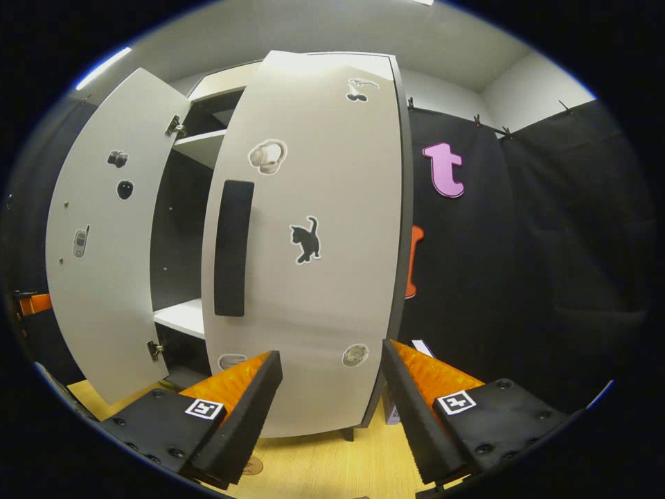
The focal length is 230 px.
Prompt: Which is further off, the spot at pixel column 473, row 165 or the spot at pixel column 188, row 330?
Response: I'd go with the spot at pixel column 473, row 165.

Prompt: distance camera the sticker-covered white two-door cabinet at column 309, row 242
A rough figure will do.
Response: That's 324mm.

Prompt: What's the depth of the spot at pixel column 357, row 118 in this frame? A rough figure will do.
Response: That's 332mm.

